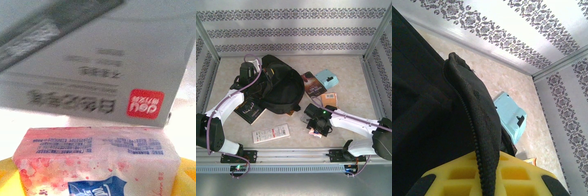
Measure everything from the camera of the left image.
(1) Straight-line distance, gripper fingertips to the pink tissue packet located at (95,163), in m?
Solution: Something like 0.026 m.
